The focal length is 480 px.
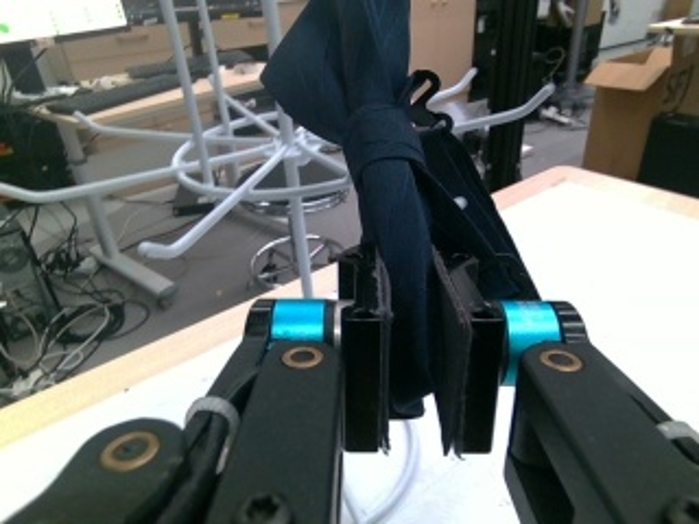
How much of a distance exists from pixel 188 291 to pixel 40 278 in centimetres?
42.7

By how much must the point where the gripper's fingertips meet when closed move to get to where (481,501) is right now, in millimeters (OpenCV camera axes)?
(64, 130, 157)

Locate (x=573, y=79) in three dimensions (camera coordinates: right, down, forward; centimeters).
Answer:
(158.1, -128.9, 329.9)

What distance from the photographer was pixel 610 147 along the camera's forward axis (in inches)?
80.87

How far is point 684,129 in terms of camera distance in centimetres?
181.6

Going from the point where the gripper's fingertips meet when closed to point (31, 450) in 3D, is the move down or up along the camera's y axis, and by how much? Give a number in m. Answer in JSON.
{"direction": "down", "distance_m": 0.120}

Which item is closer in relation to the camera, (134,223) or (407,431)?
(407,431)

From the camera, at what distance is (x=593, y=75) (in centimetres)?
196.9

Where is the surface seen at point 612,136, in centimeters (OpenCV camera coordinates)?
(114.5, -54.7, 202.8)

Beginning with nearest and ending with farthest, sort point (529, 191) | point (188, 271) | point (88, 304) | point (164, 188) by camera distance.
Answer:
point (529, 191)
point (88, 304)
point (188, 271)
point (164, 188)

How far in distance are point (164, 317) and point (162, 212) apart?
2.695 feet

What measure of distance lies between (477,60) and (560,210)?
3205 millimetres

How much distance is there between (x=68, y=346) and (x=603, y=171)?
2.190m

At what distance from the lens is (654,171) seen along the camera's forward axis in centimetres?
195.1

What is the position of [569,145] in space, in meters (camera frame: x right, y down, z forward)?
(1.274, -0.679, 2.716)

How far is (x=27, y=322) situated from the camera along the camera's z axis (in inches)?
54.18

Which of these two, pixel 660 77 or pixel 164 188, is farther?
pixel 164 188

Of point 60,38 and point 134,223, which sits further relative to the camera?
point 134,223

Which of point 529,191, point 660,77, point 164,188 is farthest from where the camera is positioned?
point 164,188

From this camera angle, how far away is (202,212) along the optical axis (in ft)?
7.031

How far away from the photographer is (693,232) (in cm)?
51.4

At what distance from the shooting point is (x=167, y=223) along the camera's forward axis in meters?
2.073

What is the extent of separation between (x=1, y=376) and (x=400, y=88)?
5.022 ft

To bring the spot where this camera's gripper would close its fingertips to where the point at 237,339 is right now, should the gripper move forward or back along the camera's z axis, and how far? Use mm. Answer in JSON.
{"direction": "forward", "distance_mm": 296}

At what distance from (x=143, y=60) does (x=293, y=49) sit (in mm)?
2396

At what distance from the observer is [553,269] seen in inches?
18.40

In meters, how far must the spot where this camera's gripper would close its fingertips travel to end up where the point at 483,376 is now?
0.040
